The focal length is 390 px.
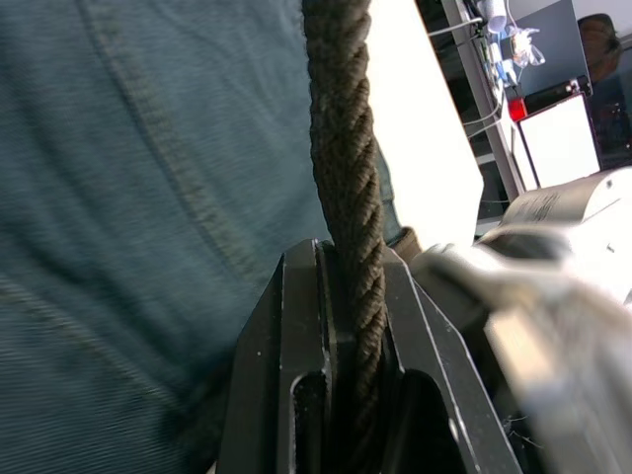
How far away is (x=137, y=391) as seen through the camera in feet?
0.40

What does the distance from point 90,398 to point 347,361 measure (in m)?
0.09

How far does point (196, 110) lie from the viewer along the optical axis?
17.0cm

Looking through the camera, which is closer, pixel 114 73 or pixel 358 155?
pixel 358 155

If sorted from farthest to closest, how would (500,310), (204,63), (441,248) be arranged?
1. (204,63)
2. (441,248)
3. (500,310)

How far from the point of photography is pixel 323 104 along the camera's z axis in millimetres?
64

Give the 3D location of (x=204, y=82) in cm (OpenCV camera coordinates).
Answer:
(-5.1, -7.1, 17.9)

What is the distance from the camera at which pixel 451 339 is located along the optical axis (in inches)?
2.46

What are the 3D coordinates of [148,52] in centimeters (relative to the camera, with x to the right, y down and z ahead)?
(-6.7, -7.4, 15.5)

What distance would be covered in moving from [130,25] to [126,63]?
19mm

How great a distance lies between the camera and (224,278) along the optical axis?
160 millimetres

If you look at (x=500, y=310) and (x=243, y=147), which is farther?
(x=243, y=147)

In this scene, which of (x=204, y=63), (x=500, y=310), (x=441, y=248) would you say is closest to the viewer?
(x=500, y=310)

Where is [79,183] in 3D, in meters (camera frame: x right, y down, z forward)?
(-0.074, -0.017, 0.121)

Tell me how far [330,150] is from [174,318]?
9.9cm

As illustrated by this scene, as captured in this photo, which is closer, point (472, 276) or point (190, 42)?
point (472, 276)

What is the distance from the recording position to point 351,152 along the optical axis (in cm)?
6.2

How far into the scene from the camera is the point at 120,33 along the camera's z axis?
0.14 metres

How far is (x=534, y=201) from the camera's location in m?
0.17

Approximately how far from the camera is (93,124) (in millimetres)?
129

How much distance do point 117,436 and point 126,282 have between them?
47 mm

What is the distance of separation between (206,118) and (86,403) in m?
0.12

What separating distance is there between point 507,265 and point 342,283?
0.07 metres
